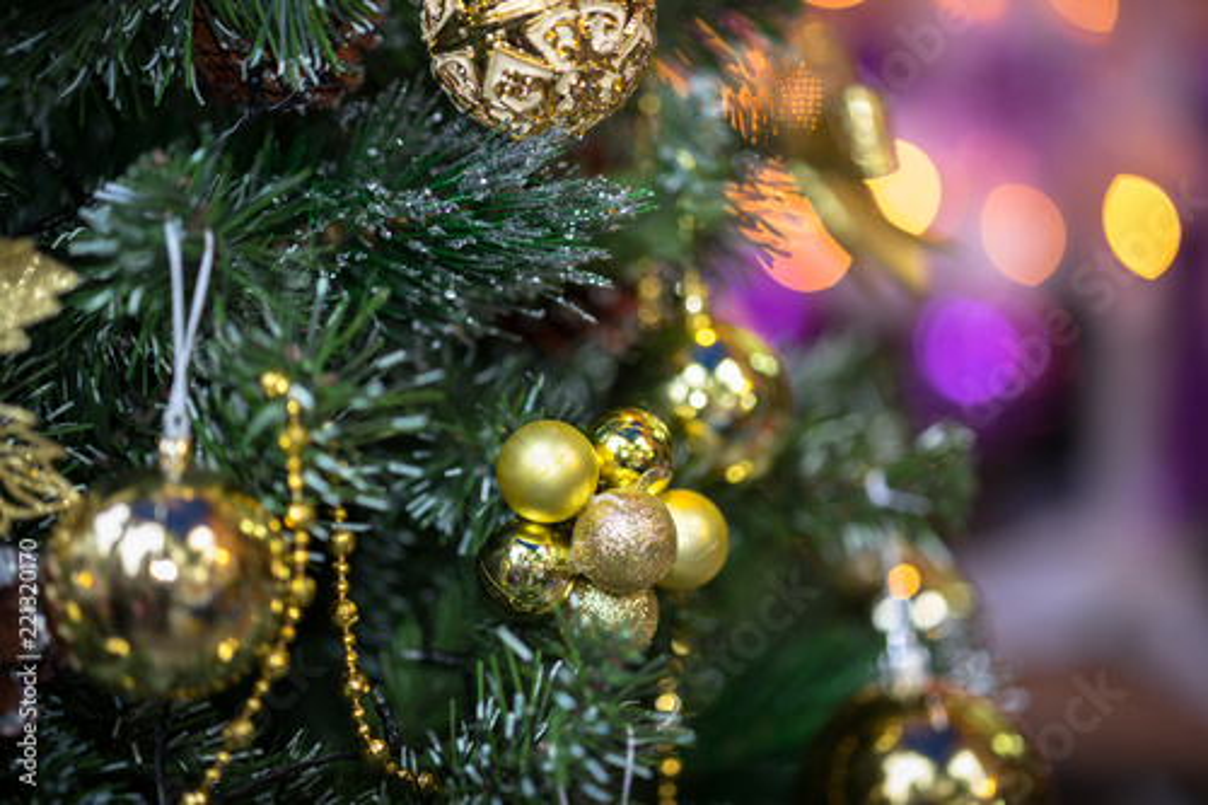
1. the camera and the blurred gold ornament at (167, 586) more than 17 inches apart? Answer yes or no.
No
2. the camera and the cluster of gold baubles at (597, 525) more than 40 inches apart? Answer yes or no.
No
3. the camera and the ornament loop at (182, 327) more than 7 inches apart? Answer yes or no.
Yes
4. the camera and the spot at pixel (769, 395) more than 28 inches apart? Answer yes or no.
No
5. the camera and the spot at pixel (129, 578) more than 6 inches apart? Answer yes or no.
Yes
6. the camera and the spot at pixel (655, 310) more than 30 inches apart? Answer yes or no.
No
